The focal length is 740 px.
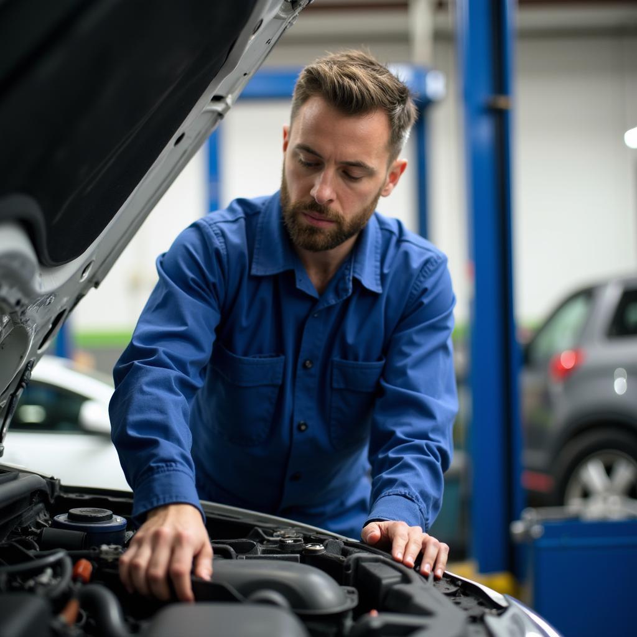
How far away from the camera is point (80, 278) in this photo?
1397 millimetres

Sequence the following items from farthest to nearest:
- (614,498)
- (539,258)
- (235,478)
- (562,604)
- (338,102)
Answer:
(539,258), (614,498), (562,604), (235,478), (338,102)

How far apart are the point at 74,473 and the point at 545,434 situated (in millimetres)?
2599

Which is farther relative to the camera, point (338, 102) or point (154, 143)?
point (338, 102)

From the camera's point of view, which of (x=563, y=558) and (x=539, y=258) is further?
(x=539, y=258)

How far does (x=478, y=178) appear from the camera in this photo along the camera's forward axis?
3545 millimetres

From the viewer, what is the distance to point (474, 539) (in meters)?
3.52

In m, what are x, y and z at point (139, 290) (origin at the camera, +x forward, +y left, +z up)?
(8.41, 2.03, 0.32)

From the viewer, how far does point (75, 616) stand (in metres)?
0.89

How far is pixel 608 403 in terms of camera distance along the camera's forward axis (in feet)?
13.2

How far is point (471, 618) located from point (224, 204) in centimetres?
546

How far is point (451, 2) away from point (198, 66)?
375cm

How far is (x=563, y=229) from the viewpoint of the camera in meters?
8.91

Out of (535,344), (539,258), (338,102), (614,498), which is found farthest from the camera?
(539,258)

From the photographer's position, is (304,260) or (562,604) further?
(562,604)

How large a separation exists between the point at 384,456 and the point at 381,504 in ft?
0.48

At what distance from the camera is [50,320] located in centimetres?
140

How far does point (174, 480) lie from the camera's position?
112cm

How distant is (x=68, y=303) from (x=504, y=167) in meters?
2.61

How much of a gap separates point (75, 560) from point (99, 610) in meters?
0.25

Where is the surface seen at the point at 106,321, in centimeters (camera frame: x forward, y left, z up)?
(851, 244, -4)

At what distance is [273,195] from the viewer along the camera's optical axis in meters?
1.75

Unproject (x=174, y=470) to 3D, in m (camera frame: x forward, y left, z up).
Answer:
(1.13, 0.22, -0.23)
